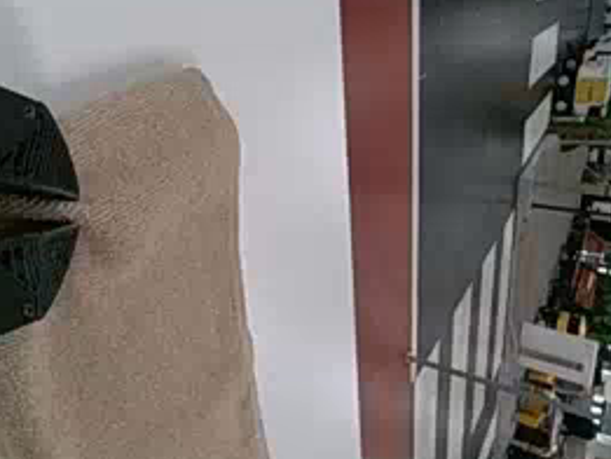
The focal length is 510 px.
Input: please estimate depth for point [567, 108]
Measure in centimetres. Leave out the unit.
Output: 821.4
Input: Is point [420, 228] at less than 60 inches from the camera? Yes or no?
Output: no
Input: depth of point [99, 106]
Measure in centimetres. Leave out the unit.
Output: 22.6
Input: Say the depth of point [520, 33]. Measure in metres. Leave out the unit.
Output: 5.291
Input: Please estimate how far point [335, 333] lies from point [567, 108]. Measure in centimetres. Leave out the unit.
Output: 889.3
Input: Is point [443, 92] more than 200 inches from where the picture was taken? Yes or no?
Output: no
